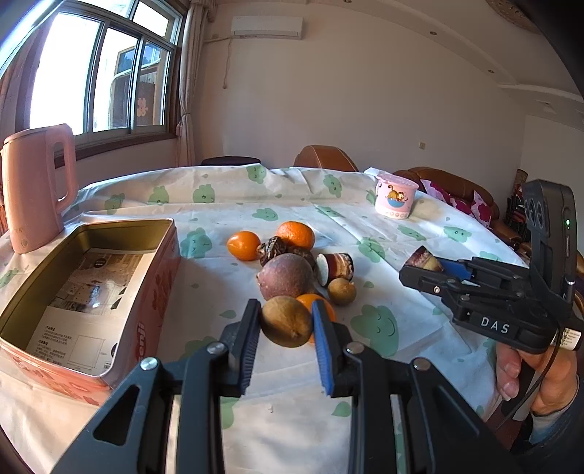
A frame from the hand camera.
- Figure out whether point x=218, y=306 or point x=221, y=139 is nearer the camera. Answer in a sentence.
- That's point x=218, y=306.
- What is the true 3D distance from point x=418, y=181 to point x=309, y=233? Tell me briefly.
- About 2.531m apart.
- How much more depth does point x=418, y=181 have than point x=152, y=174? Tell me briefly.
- Approximately 1.768m.
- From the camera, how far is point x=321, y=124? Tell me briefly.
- Around 2.239m.
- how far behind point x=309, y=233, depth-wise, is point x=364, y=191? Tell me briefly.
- Just about 0.265m.
